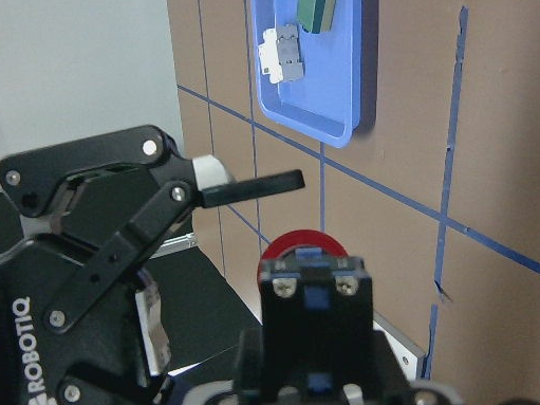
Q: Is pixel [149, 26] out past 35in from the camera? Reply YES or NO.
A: YES
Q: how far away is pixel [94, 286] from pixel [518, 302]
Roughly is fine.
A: Approximately 43cm.
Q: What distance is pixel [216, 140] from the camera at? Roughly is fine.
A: I'd say 112cm.
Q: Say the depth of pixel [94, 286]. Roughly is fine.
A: 17cm.
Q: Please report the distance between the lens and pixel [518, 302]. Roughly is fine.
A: It's roughly 47cm from the lens.
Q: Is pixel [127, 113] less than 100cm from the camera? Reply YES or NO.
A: NO
